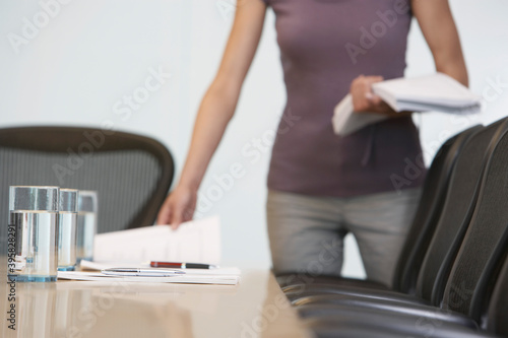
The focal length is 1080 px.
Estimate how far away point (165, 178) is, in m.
2.78
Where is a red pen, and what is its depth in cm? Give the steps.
Position in the image: (182, 265)
Opposite edges: (150, 264), (216, 266)
Apparent span = √((216 − 150)² + (266 − 264)²) = 66 px
Physical span ≈ 11.4 cm
Depth = focal length × physical span ÷ apparent span = 1080 × 11.4 ÷ 66 = 186.5 cm
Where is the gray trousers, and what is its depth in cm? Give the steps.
Position in the image: (329, 225)
Opposite edges: (268, 235), (408, 227)
Apparent span = √((408 − 268)² + (235 − 227)²) = 140 px
Physical span ≈ 33.0 cm
Depth = focal length × physical span ÷ apparent span = 1080 × 33.0 ÷ 140 = 254.6 cm
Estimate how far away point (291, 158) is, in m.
2.58
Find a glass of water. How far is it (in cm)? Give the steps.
Position in the image: (34, 232)
Opposite edges: (34, 187), (35, 280)
Apparent span = √((35 − 34)² + (280 − 187)²) = 93 px
Physical span ≈ 13.8 cm
Depth = focal length × physical span ÷ apparent span = 1080 × 13.8 ÷ 93 = 160.3 cm
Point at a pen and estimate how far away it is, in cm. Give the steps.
Position in the image: (142, 272)
Opposite edges: (101, 271), (184, 273)
Apparent span = √((184 − 101)² + (273 − 271)²) = 83 px
Physical span ≈ 13.1 cm
Depth = focal length × physical span ÷ apparent span = 1080 × 13.1 ÷ 83 = 170.5 cm
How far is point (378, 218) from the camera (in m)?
2.47
